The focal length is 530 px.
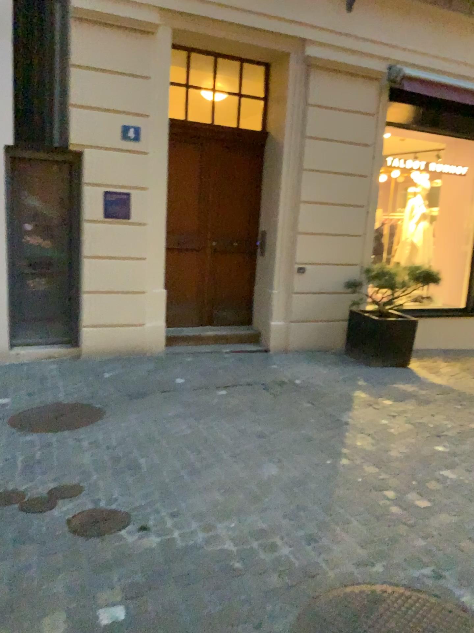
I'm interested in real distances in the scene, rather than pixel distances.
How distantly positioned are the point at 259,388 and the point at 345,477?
1.96m

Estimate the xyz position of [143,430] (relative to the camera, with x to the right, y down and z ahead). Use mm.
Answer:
(-663, 861, 3773)

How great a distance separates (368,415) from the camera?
14.2 feet

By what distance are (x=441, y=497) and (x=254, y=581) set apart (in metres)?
1.34

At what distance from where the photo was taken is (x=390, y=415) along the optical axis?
436cm

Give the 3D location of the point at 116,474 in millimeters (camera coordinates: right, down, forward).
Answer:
(-690, 948, 3035)

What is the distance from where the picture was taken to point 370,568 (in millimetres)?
2180

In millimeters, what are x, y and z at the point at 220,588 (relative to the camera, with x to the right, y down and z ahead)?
(-63, 1072, 2033)

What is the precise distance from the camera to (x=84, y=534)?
239cm

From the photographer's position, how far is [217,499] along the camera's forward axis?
9.05 feet

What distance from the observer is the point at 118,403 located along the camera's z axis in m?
4.39

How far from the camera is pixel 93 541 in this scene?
233cm

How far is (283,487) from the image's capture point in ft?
9.61

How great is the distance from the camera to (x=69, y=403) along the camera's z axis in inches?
171

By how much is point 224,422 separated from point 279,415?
1.59 ft

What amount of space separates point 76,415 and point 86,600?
2.24 m
